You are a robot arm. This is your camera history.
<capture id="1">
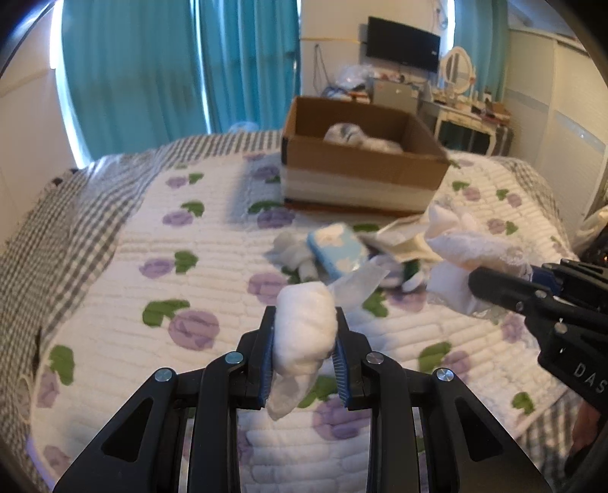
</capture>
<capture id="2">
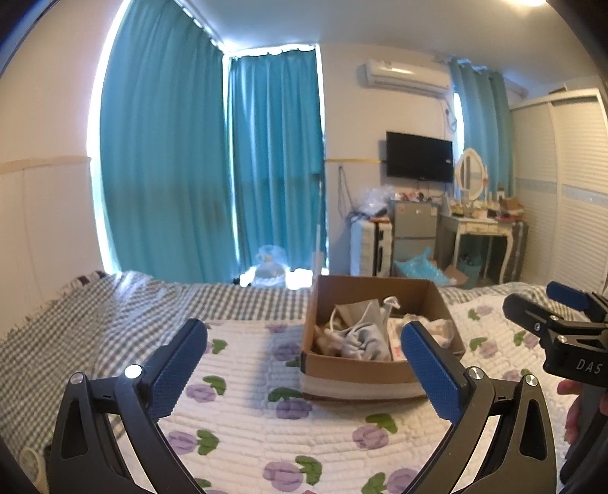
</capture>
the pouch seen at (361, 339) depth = 0.28 m
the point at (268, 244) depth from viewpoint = 2.30 m
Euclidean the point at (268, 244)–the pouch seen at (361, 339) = 2.07 m
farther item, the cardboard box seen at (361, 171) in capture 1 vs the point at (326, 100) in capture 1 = The point at (326, 100) in capture 1
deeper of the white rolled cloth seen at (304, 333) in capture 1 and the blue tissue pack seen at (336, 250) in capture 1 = The blue tissue pack
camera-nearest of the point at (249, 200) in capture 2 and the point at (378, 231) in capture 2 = The point at (378, 231) in capture 2
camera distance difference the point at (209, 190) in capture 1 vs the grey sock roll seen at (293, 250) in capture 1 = 0.09 m
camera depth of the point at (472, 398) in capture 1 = 0.05 m
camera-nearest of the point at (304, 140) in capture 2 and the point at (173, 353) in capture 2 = The point at (173, 353) in capture 2
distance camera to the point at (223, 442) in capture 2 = 0.21 m
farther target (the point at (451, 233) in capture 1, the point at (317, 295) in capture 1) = The point at (451, 233) in capture 1
